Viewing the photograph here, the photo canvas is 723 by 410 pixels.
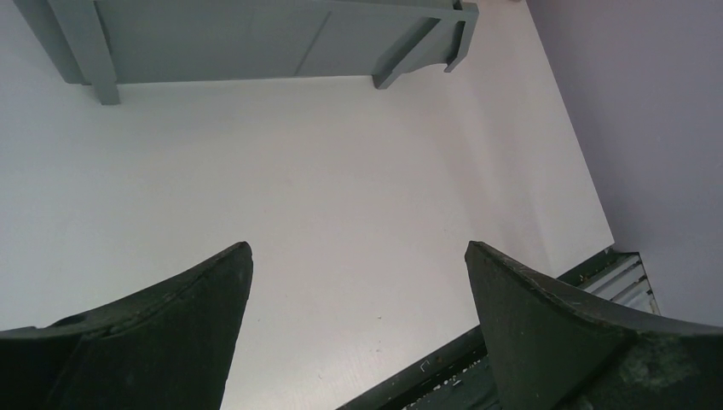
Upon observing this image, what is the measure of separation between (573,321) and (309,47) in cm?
36.9

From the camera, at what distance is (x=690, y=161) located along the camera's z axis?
2.001 ft

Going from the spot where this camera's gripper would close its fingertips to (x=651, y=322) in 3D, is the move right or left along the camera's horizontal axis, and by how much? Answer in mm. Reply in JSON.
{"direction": "right", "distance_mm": 56}

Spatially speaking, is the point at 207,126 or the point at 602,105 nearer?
the point at 207,126

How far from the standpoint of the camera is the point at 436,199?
521 millimetres

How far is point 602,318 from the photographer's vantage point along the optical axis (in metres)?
0.072

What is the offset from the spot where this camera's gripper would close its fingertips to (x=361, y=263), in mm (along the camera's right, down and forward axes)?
(-1, 52, 300)

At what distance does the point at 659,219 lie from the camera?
66.9cm

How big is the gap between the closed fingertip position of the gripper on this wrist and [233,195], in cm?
28.7

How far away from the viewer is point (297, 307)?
40.6 centimetres

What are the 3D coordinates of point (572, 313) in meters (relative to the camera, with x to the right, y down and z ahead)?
(0.044, 0.023, 0.076)

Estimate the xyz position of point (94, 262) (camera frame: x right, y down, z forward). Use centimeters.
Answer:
(-24.6, 5.1, 33.2)

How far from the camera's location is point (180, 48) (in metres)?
0.326

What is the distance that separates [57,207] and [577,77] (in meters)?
0.836

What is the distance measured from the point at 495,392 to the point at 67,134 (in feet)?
1.912

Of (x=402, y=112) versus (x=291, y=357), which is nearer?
(x=291, y=357)

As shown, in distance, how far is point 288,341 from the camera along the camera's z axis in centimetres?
39.4

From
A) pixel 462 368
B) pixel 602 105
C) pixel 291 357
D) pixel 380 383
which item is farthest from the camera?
pixel 602 105

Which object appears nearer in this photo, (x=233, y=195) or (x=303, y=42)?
(x=303, y=42)

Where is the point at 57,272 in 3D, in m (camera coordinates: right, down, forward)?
(-0.269, 0.058, 0.319)

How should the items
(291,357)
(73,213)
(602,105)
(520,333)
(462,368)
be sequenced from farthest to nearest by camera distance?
(602,105) > (462,368) > (291,357) > (73,213) > (520,333)

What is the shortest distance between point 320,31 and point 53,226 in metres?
0.301

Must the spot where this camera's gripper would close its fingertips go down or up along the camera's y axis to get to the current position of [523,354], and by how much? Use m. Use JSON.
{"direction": "down", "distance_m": 0.022}

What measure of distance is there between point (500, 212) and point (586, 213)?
219 millimetres

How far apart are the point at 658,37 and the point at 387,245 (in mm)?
576

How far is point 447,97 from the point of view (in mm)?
569

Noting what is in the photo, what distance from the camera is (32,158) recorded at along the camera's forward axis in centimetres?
32.7
